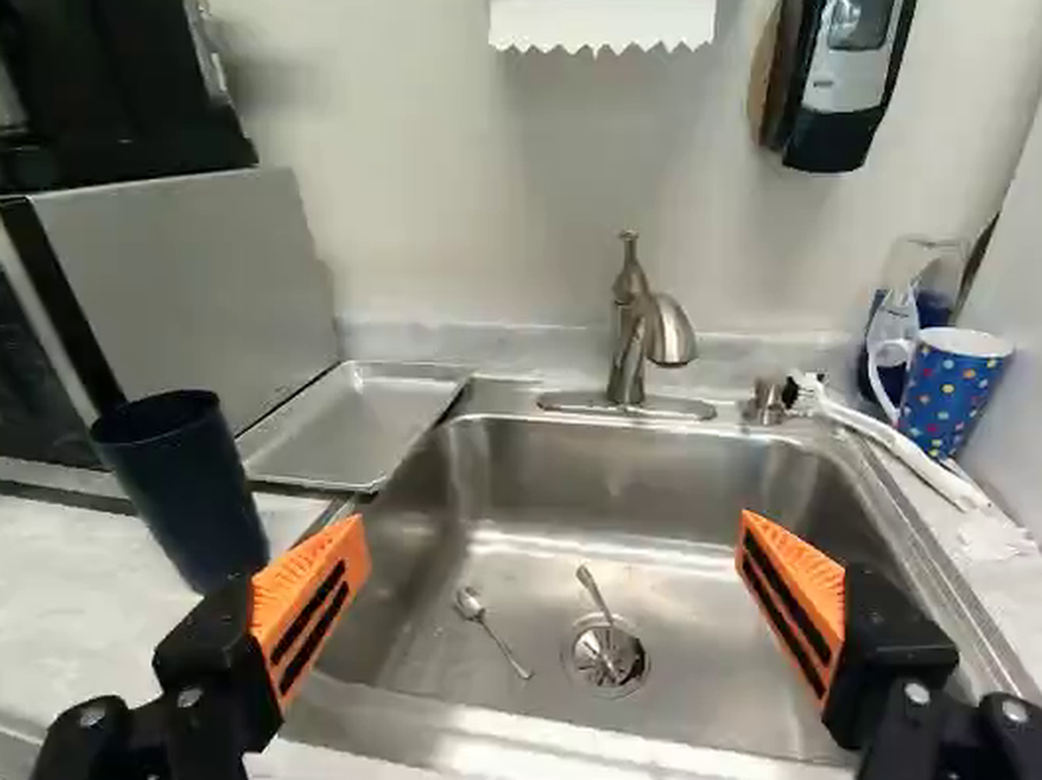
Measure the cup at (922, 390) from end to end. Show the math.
Actual size ~ 13.5 cm
Edges: (901, 429), (957, 327)
Size in the image = sqrt((957 - 901)**2 + (429 - 327)**2) = 116 px
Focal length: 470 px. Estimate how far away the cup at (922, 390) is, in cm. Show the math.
Distance from the camera = focal length * actual size / size in the image = 470 * 13.5 / 116 = 54.7 cm
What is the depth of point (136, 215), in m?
0.448
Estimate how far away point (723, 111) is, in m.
0.598
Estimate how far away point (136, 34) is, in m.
0.452
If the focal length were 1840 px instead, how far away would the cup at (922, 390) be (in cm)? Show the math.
Distance from the camera = focal length * actual size / size in the image = 1840 * 13.5 / 116 = 214.1 cm
